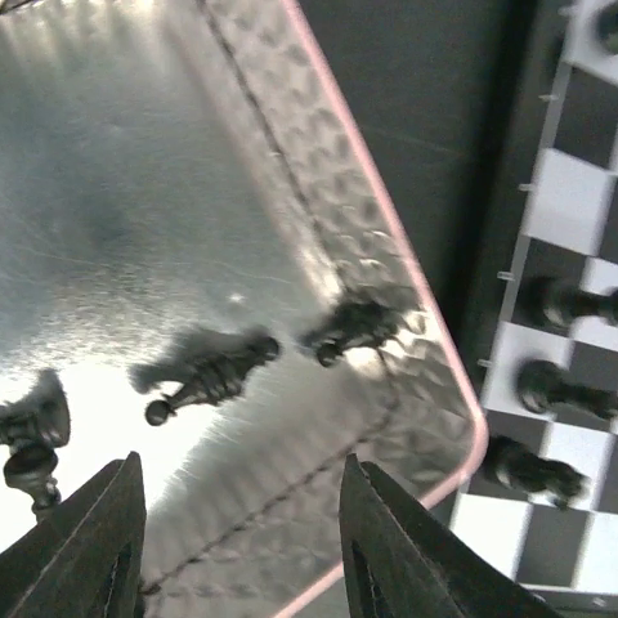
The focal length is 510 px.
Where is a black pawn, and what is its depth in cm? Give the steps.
Position in the image: (218, 380)
Opposite edges: (151, 403), (276, 358)
Span in pixels = √((276 − 151)² + (403 − 358)²) = 133 px
Actual span ≈ 4.2 cm
Depth = focal length × actual span ÷ span in pixels = 510 × 4.2 ÷ 133 = 16.1 cm
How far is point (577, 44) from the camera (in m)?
0.18
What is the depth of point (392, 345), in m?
0.16
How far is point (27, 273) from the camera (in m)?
0.15
